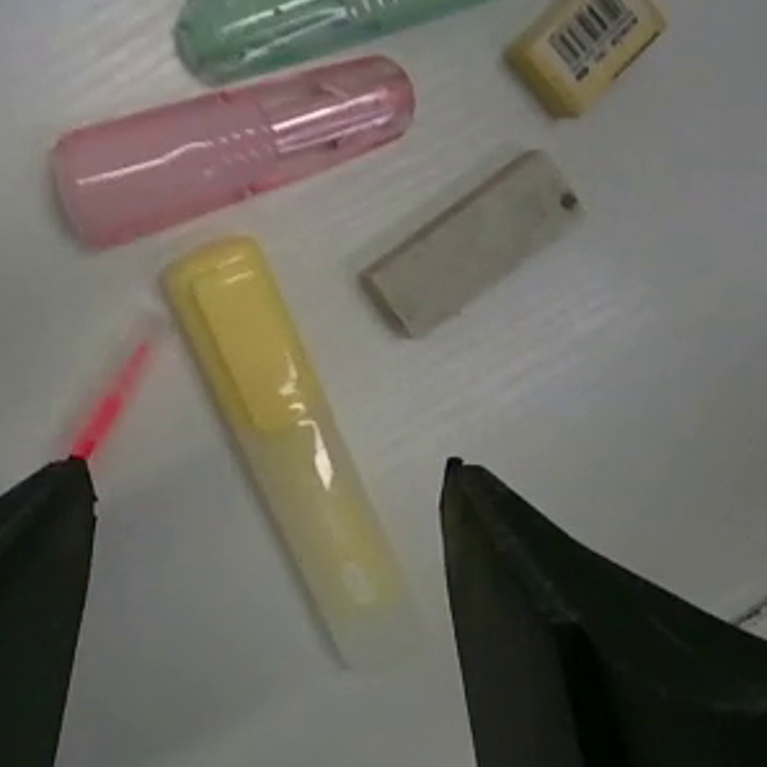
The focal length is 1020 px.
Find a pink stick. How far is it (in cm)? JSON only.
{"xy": [231, 145], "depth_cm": 22.9}
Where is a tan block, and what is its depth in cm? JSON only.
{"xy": [590, 34], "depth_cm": 24.1}
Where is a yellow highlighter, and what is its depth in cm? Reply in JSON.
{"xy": [280, 435], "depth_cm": 24.6}
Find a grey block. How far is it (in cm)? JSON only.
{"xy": [473, 244], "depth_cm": 24.6}
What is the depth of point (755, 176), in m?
0.270
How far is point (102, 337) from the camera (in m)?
0.241
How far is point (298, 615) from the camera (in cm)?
26.5
